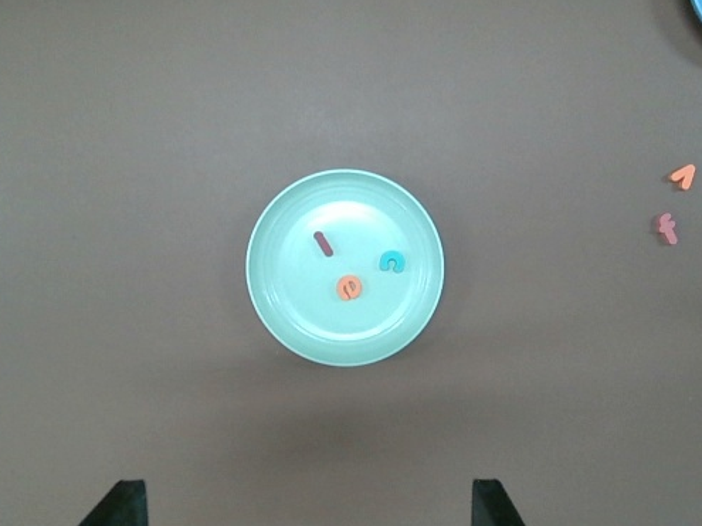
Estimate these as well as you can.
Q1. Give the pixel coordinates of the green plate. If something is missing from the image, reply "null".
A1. [299, 311]

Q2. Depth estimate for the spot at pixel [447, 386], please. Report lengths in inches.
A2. 22.9

